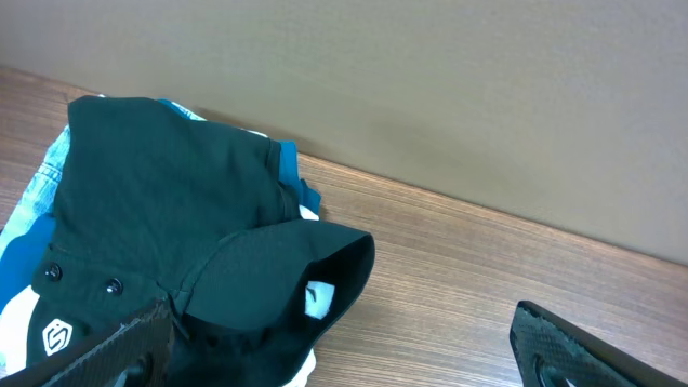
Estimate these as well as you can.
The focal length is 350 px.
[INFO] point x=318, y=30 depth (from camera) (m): 0.33
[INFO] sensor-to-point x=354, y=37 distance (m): 0.33
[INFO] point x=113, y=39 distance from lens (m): 0.39
